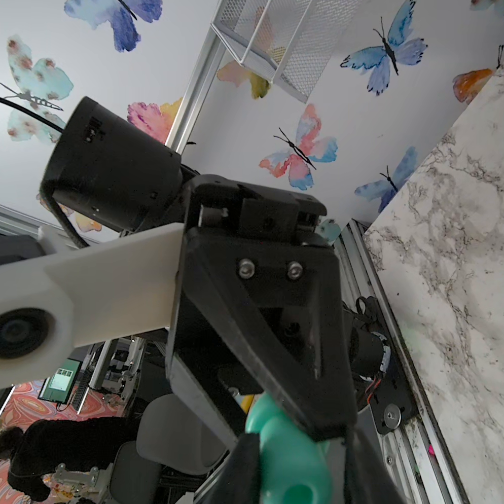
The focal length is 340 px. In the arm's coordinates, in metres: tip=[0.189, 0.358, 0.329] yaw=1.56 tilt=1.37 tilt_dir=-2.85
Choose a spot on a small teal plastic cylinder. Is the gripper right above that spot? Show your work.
Small teal plastic cylinder: pixel (296, 475)
Spot straight below the gripper: (295, 454)
Error right in the image ≈ 0.010 m
Error up in the image ≈ -0.008 m
Image right, in the arm's axes = (cos(yaw), sin(yaw)) = (cos(1.56), sin(1.56)) = (0.011, 1.000)
Image up, in the arm's axes = (-sin(yaw), cos(yaw)) = (-1.000, 0.011)
Move = error right × image right + error up × image up = 0.010 × (0.011, 1.000) + (-0.008) × (-1.000, 0.011) = (0.008, 0.010) m
Goal = tip + move = (0.189, 0.358) + (0.008, 0.010) = (0.197, 0.368) m
Distance to move = √(0.008² + 0.010²) = 0.013 m
Lined up (within 0.02 m)? 0.013 < 0.02, so yes
